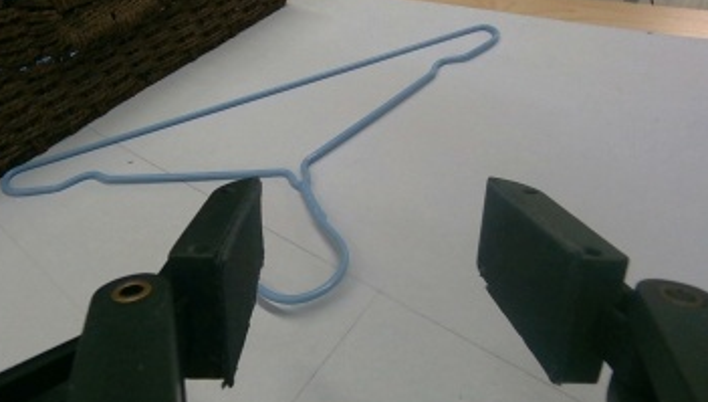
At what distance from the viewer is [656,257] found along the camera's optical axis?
20.4cm

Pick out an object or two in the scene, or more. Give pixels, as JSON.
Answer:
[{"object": "hanger", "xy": [309, 164]}]

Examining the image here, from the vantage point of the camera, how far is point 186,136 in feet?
1.031

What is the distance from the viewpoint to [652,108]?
278 mm

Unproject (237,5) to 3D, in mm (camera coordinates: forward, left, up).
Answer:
(412, 113, 189)

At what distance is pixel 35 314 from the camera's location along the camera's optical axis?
218mm

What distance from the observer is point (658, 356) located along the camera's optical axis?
0.058m

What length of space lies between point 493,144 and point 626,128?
0.078 m

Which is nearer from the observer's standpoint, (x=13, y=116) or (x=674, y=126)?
(x=674, y=126)

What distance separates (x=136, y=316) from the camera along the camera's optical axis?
6.2 centimetres

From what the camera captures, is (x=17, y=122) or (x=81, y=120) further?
(x=81, y=120)

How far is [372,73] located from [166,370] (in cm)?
31.9

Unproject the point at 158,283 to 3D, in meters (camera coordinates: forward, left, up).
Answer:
(0.070, 0.032, -0.013)

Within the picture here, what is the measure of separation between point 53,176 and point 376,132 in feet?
0.754

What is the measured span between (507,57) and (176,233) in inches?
10.59

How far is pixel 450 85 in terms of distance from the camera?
0.320 metres

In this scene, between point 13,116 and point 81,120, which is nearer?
point 13,116

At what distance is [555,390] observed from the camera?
0.169 m
